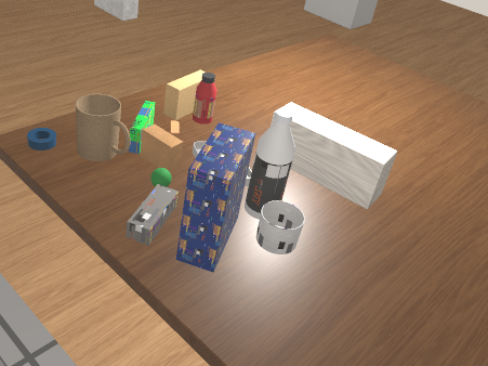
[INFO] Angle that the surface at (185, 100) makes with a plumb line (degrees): 0
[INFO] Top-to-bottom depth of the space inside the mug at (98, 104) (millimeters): 100
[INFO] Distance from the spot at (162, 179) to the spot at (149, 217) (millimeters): 117
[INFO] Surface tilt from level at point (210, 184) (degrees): 90
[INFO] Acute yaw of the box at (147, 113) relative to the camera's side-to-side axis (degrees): 84
